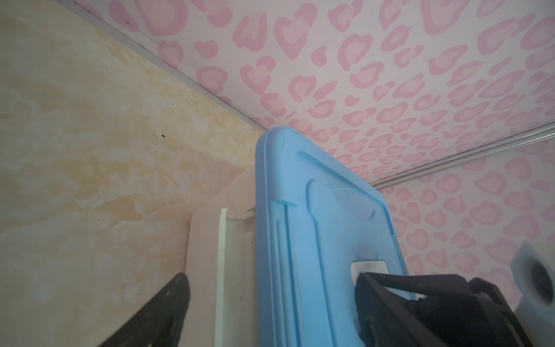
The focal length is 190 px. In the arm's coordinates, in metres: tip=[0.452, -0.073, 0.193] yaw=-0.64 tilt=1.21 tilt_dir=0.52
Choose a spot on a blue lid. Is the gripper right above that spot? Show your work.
Blue lid: pixel (324, 222)
Spot straight below the gripper: (137, 297)
Gap right in the picture ≈ 0.077 m
Gap up in the picture ≈ 0.050 m
Picture right, in the arm's axes = (cos(yaw), sin(yaw)) = (cos(-0.64), sin(-0.64)) = (0.802, -0.597)
Picture up, in the arm's axes = (-sin(yaw), cos(yaw)) = (0.597, 0.802)
Move = gap right × picture right + gap up × picture up = 0.077 × (0.802, -0.597) + 0.050 × (0.597, 0.802) = (0.092, -0.006) m
Goal = tip + move = (0.452, -0.073) + (0.092, -0.006) = (0.544, -0.079) m
Distance to move = √(0.092² + (-0.006)²) = 0.092 m
Lined up (within 0.02 m)? 0.092 ≥ 0.02, so no
